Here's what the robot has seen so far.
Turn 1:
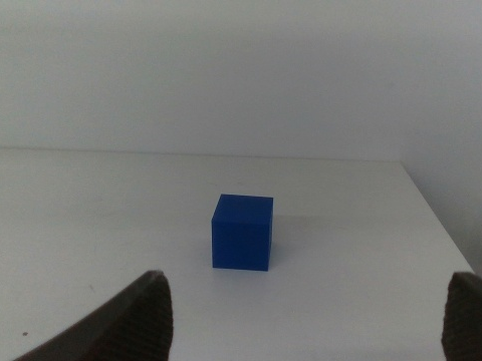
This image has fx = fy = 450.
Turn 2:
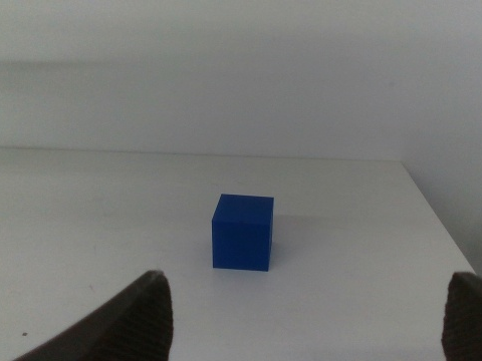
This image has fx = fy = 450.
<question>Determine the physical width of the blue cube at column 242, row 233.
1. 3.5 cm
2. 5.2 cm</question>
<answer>2.</answer>
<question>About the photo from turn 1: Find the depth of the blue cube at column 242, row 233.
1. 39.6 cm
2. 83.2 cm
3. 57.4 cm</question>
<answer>1.</answer>
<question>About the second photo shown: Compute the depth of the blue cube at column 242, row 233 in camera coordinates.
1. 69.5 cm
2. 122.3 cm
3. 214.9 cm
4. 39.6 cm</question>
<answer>4.</answer>
